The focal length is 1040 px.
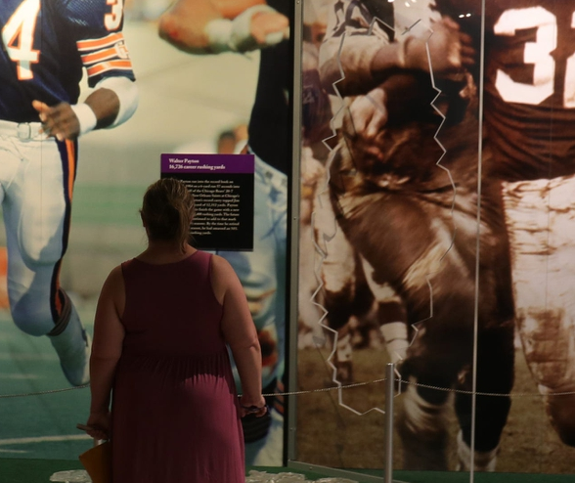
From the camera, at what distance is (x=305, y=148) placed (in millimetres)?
5244

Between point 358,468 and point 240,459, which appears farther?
point 358,468

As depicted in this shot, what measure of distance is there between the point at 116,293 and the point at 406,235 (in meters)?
2.01

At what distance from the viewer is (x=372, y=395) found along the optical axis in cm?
515

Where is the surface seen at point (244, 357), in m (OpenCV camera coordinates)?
(-0.13, 0.36, 3.28)

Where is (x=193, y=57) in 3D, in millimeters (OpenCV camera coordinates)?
(-492, -960, 5425)

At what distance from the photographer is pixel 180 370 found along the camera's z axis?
128 inches

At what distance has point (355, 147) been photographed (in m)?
5.00

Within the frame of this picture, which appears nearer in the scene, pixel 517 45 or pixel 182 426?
pixel 182 426

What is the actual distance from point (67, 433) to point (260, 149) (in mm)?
1835

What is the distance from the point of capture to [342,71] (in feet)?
16.6

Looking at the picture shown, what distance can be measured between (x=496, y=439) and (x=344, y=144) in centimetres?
180

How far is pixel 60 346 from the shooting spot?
552cm

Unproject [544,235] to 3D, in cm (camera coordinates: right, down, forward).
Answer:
(135, -3, 555)

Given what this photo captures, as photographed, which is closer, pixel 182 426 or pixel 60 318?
pixel 182 426

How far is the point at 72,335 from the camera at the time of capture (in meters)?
5.50

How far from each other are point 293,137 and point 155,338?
2.12 meters

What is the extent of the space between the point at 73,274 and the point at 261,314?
1.01 meters

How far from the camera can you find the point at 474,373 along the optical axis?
4.81 metres

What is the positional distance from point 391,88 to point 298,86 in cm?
50

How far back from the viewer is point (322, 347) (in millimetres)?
5201
